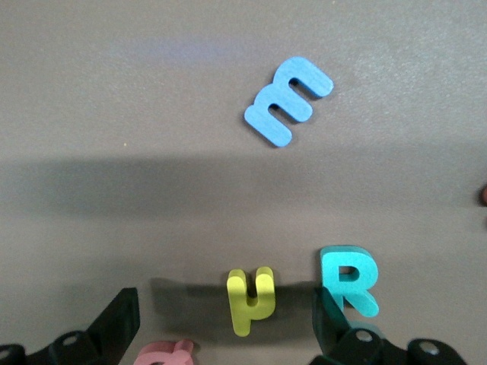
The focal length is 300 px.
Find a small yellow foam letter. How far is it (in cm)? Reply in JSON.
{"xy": [247, 308], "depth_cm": 14.6}
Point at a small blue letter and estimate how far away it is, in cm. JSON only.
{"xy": [348, 287], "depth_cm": 14.0}
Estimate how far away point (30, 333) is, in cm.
16.8
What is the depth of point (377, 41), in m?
0.128
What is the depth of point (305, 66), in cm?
12.5
